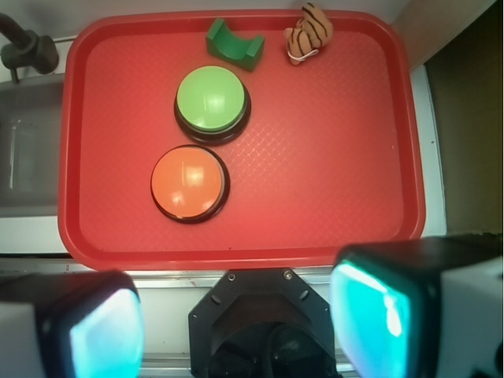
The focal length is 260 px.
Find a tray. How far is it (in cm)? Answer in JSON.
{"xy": [331, 198], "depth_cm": 29.4}
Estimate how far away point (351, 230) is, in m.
0.29
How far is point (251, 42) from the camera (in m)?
0.29
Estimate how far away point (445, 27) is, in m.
0.24
